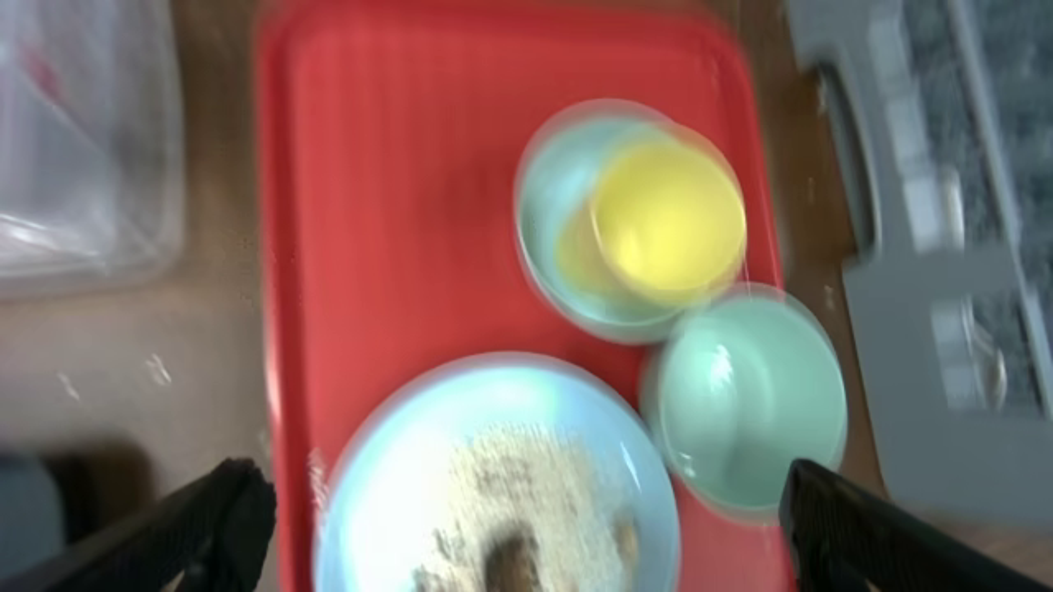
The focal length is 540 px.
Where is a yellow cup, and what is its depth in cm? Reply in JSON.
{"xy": [652, 239], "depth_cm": 27.1}
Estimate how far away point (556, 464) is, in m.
0.29
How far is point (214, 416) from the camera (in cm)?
25.7
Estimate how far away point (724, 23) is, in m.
0.38
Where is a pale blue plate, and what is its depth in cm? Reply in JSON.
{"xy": [491, 388], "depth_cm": 27.9}
